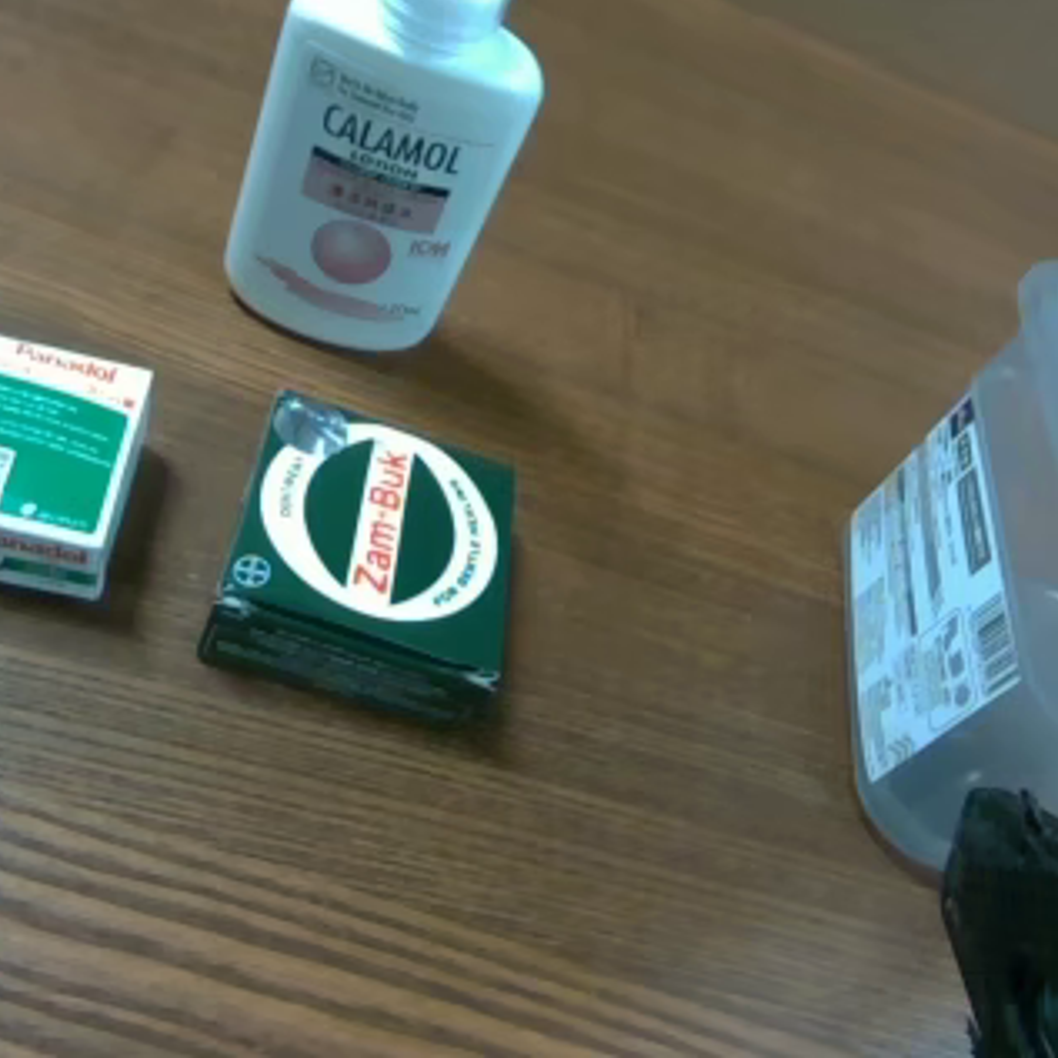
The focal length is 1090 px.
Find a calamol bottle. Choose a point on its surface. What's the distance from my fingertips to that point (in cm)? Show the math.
Where the fingertips would meet: pixel (421, 842), depth ≈ 9.5 cm
Calamol bottle: pixel (405, 85), depth ≈ 24.3 cm
Forward = object depth - fingertip depth = 24.3 - 9.5 = 14.8 cm
Right of the fingertips ≈ -0.5 cm
Down from the fingertips ≈ -11.8 cm
Distance = √(forward² + right² + down²) = √(14.8² + (-0.5)² + (-11.8)²) = 18.9 cm
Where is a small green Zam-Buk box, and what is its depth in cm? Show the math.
Position in the image: (368, 575)
Opposite edges: (240, 524), (505, 606)
Size in the image = √((505 - 240)² + (606 - 524)²) = 277 px
Real size ≈ 6.0 cm
Distance = focal length × real size / size in the image = 1090 × 6.0 / 277 = 23.6 cm
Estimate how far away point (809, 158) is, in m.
0.484
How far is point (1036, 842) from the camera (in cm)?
8.2
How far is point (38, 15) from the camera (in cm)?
36.4
